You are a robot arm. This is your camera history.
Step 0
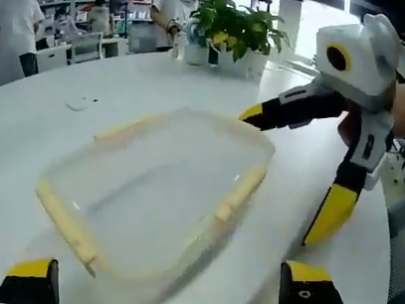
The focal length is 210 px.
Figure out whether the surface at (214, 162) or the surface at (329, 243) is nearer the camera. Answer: The surface at (329, 243)
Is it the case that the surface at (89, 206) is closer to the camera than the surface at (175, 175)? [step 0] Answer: Yep
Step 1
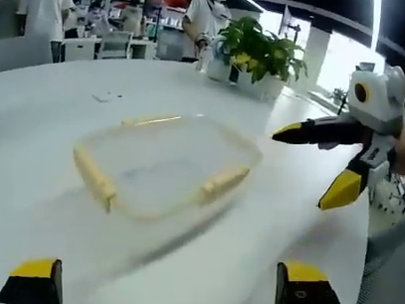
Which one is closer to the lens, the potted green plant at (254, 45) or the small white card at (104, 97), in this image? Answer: The small white card
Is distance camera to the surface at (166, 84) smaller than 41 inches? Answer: Yep
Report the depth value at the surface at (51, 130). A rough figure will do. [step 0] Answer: 11 inches
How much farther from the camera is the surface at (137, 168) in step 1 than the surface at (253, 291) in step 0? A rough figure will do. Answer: 5 inches
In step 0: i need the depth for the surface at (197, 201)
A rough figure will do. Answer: 8 inches
